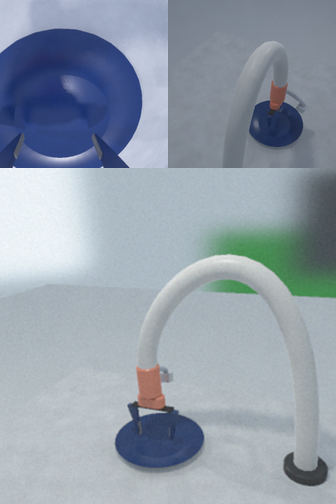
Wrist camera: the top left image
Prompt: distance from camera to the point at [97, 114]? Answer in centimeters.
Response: I'd estimate 14.3 cm.

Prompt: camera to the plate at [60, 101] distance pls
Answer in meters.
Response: Depth: 0.126 m.

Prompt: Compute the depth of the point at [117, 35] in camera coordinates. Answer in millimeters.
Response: About 131 mm.

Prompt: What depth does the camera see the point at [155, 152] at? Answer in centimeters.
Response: It's roughly 23.1 cm from the lens.

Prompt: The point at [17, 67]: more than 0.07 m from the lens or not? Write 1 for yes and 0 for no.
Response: 1

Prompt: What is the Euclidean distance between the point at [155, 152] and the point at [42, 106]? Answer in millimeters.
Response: Approximately 317 mm.

